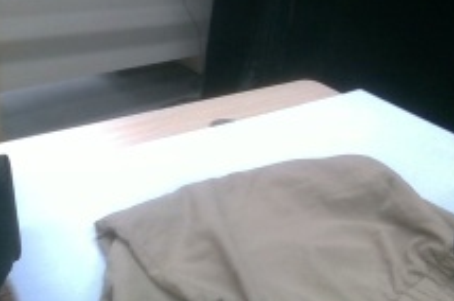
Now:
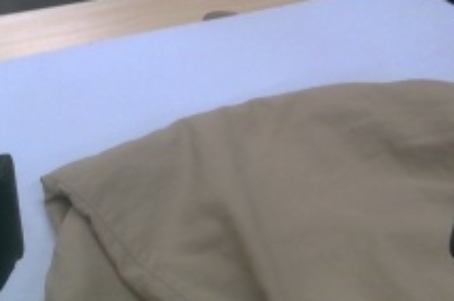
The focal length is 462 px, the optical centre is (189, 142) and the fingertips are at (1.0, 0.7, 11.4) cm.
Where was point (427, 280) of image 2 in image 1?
[341, 274]
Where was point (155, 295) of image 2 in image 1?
[171, 282]
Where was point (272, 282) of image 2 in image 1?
[244, 274]
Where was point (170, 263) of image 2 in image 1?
[179, 268]
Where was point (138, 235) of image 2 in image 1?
[158, 252]
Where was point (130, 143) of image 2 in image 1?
[150, 200]
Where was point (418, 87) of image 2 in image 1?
[340, 161]
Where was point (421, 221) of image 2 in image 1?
[339, 243]
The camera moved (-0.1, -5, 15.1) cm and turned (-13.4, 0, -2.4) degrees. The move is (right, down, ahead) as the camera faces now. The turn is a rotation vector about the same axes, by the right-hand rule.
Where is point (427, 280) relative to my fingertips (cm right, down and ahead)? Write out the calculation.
Match in image 1: (341, 274)
Lens distortion: small
With the camera's turn undone = (341, 274) rotated by (13.4, 0, 2.4) degrees = (332, 168)
Shift in y = 168 - 280 = -112 px
Pixels from centre = 168 - 142 = 26 px
Depth = (focal length * move down - pixels from centre * move ahead) / shift = (462 * (-5) - 26 * 15.1) / (-112) = (-2310 - 392.6) / (-112) = -2702.6 / (-112) = 24.1 cm
Right of the camera = (x - centre x) * depth / focal length = (427 - 189) * 24.1 / 462 = 12.4 cm
Down from the camera = (y - centre y) * depth / focal length = (280 - 142) * 24.1 / 462 = 7.2 cm
From the fingertips = (right, down, depth) - fingertips = (12.4, 7.2, 24.1) - (1.0, 0.7, 11.4) = (11.4, 6.5, 12.7) cm
Between the fingers? no
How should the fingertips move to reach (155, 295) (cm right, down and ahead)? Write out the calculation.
Match in image 1: (171, 282)
Lens distortion: small
With the camera's turn undone = (171, 282) rotated by (13.4, 0, 2.4) degrees = (168, 169)
Shift in y = 169 - 295 = -126 px
Pixels from centre = 169 - 142 = 27 px
Depth = (focal length * move down - pixels from centre * move ahead) / shift = (462 * (-5) - 27 * 15.1) / (-126) = (-2310 - 407.7) / (-126) = -2717.7 / (-126) = 21.6 cm
Right of the camera = (x - centre x) * depth / focal length = (155 - 189) * 21.6 / 462 = -1.6 cm
Down from the camera = (y - centre y) * depth / focal length = (295 - 142) * 21.6 / 462 = 7.2 cm
From the fingertips = (right, down, depth) - fingertips = (-1.6, 7.2, 21.6) - (1.0, 0.7, 11.4) = (-2.6, 6.5, 10.2) cm
Between the fingers? no
